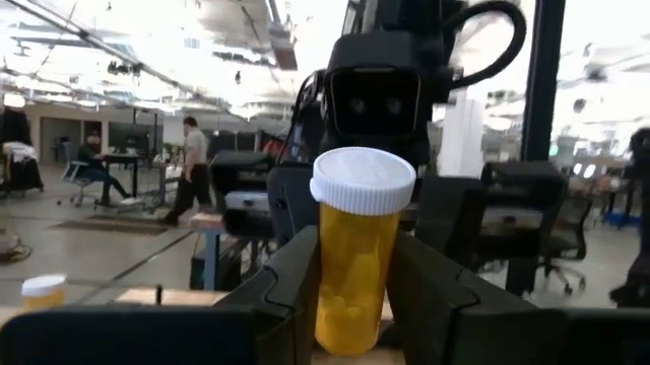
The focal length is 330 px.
[request] Is point (169, 142) further back in the scene than point (369, 284)? Return a boolean.
[reply] True
[request] Is point (280, 89) further back in the scene than the yellow bottle at (358, 258)? Return a boolean.
[reply] True
[request] Is point (136, 216) further back in the scene than point (607, 39)? Return a boolean.
[reply] True
[request] Is point (233, 262) further back in the scene than point (52, 216)? Return a boolean.
[reply] False
